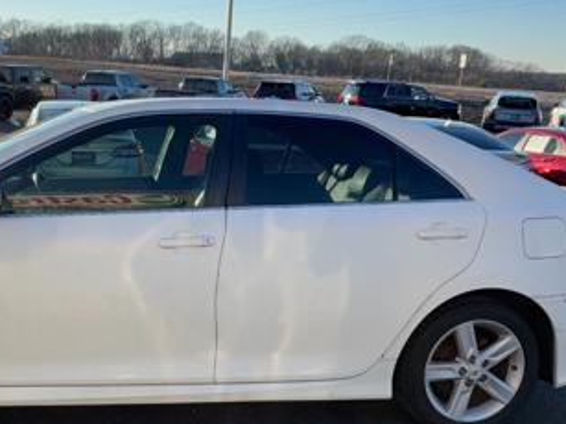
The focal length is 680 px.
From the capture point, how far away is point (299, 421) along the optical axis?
368 cm

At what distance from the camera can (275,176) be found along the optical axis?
10.9 feet

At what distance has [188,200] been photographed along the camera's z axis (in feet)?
10.3

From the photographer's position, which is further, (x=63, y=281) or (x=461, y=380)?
(x=461, y=380)

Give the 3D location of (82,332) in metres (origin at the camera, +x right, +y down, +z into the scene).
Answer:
(-0.91, 0.55, 2.95)

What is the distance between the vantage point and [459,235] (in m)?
3.51

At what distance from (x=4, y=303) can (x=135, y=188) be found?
2.60ft

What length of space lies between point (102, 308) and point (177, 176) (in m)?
0.72

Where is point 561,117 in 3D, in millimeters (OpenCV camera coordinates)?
(9754, -3320, 26910)

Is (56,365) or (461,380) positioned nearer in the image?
(56,365)

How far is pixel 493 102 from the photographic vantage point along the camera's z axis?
28070 mm

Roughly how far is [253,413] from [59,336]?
1282mm

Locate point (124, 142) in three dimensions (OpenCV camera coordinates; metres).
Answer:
(-0.76, -0.33, 3.20)

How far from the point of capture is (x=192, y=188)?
3.18 meters

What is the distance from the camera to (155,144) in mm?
3237

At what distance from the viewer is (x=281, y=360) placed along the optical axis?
3274mm

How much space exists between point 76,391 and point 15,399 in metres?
0.28

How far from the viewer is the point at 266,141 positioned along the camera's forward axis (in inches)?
132

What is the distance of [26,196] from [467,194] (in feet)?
7.02

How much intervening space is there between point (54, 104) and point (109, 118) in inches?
289

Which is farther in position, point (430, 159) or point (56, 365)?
point (430, 159)
